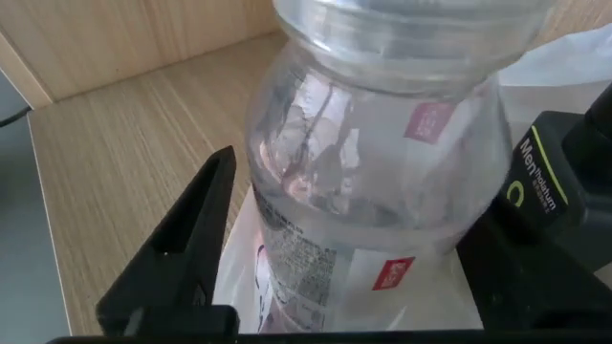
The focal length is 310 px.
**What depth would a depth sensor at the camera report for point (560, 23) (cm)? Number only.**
26.1

